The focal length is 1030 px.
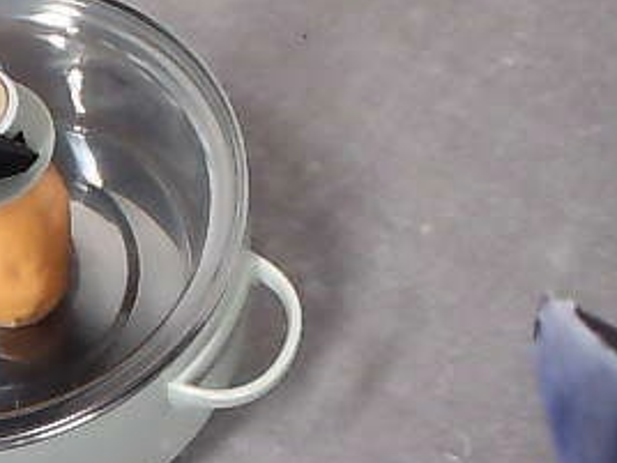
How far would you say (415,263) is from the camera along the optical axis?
23.74 inches

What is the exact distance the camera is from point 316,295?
58.8cm

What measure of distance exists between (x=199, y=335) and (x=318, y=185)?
0.688ft

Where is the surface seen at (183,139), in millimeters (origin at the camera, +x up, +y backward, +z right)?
(44, -495, -60)

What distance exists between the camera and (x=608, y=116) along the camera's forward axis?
663 mm

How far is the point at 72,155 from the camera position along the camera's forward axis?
53.7 centimetres

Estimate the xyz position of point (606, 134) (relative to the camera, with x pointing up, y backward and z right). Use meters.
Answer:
(0.060, -0.656, 0.179)

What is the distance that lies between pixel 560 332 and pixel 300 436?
43.1cm

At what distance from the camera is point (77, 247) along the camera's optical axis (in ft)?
1.745

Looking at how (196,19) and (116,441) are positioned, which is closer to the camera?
(116,441)

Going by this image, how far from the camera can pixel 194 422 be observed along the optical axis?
1.621 feet

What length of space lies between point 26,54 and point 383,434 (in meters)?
0.266

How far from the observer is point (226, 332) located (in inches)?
17.66

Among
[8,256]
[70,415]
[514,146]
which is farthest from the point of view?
[514,146]

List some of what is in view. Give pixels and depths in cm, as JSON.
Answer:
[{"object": "pot", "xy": [113, 459], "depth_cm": 45.4}, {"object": "lid", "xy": [136, 148], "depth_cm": 52.8}, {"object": "potato", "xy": [5, 240], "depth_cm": 47.2}]

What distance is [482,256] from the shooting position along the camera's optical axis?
60.9 cm

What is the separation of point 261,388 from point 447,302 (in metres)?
0.188

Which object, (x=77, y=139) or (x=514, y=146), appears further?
(x=514, y=146)
